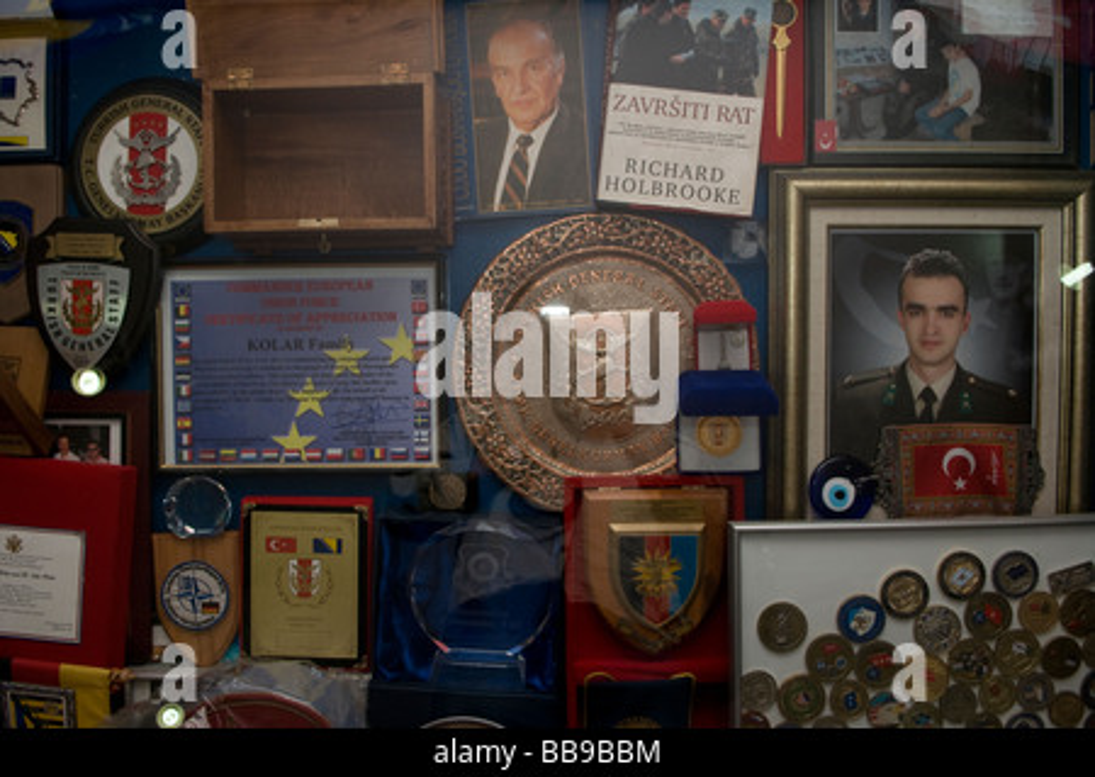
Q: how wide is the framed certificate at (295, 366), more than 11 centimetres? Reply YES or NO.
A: YES
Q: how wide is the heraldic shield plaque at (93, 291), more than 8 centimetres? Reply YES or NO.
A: YES
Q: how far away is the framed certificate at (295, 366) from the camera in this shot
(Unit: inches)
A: 32.2 inches
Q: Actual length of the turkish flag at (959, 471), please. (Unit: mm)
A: 98 millimetres
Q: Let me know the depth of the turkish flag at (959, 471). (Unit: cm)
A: 80.4 centimetres
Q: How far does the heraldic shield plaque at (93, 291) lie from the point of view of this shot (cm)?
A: 82.4 centimetres
